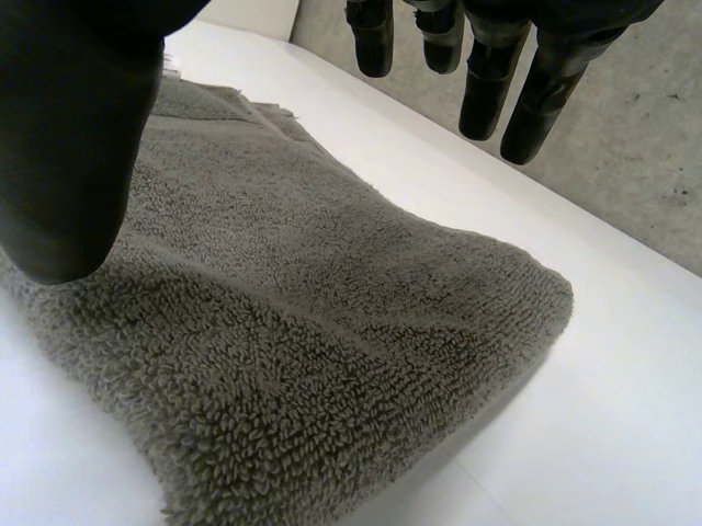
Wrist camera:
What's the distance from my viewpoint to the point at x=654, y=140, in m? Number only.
0.544
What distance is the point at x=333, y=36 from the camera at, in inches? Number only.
34.1
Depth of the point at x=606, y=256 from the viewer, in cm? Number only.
45.5
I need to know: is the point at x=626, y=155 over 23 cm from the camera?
Yep.
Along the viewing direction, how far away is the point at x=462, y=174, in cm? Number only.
51.0
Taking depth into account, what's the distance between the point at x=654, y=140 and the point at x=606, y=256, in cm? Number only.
20.9
